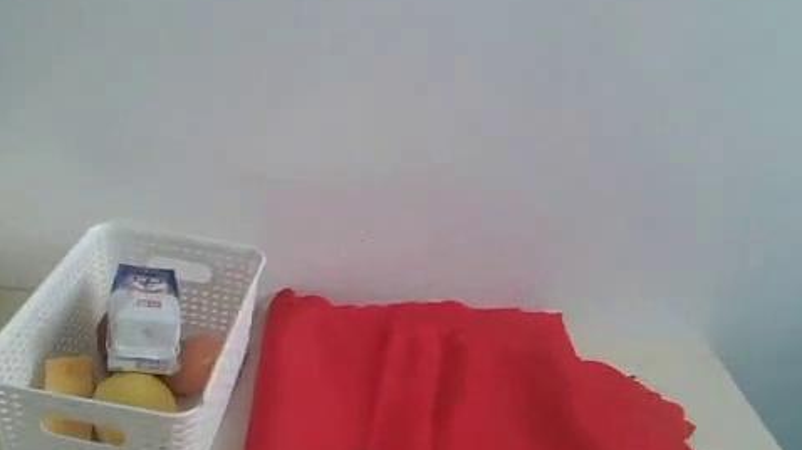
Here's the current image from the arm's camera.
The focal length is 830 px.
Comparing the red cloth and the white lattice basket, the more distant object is the red cloth.
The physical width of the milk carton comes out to 2.1 inches.
